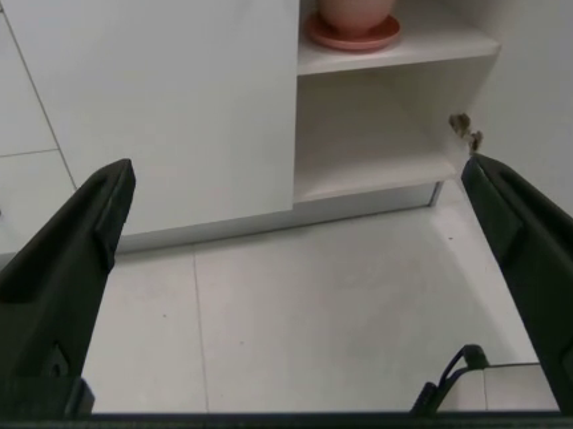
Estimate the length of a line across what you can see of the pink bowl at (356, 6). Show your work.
Physical size ~ 12.5 cm
Endpoints: (318, 6), (392, 6)
Size in the image = 392 - 318 = 74 px
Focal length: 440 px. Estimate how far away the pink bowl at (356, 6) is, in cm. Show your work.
Distance from the camera = focal length * physical size / size in the image = 440 * 12.5 / 74 = 74.3 cm
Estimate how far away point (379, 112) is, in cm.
106.3
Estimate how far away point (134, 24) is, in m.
0.58
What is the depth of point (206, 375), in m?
0.74
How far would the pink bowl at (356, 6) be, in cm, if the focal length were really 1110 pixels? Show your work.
Distance from the camera = focal length * physical size / size in the image = 1110 * 12.5 / 74 = 187.5 cm
